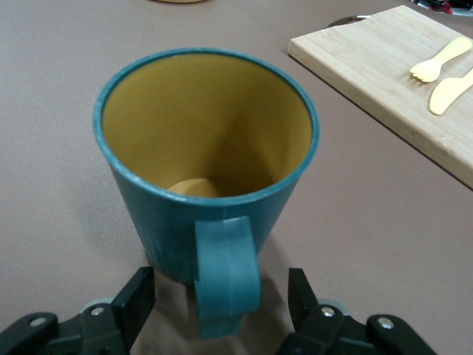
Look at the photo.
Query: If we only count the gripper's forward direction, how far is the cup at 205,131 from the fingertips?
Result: Approximately 0.009 m.
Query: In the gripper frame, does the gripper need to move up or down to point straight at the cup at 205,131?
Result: Up.
